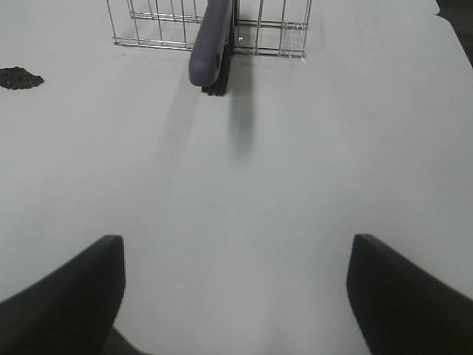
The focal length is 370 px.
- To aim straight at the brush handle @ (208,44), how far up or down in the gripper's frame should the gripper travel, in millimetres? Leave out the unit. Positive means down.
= -53
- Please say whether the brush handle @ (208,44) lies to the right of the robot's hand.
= No.
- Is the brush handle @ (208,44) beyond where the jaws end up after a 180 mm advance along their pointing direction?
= Yes.
